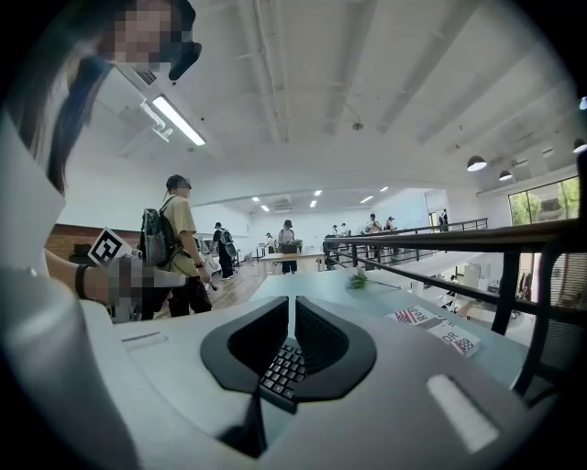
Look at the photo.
How far is the point at <266, 194> from where the picture was taken? Use a full sentence.
The estimated depth of the point at <266, 194> from the camera is 3.15 m.
How far does the camera sit from the point at <204, 135>? Use a full sentence.
The point at <204, 135> is at a depth of 2.29 m.
What's the range from the camera to the point at <402, 151>? Use a full sentence.
As far as I can tell, the point at <402, 151> is 3.02 m from the camera.
Is the point at <375, 287> in front of the point at <393, 174>, as seen from the camera? Answer yes or no.
Yes
Order the point at <263, 109> and the point at <299, 159> by distance to the camera: which is closest? Use a full sentence.
Between the point at <299, 159> and the point at <263, 109>, the nearer to the camera turns out to be the point at <263, 109>.
Between the point at <375, 287> and the point at <263, 109>, how far is it? Use a full sentence.
Going straight from the point at <263, 109> to the point at <375, 287> covers 3.11 m.
Next, the distance between the point at <299, 159> and the point at <402, 151>. Reply in plain English.
Straight-line distance, the point at <299, 159> to the point at <402, 151>: 2.99 m.
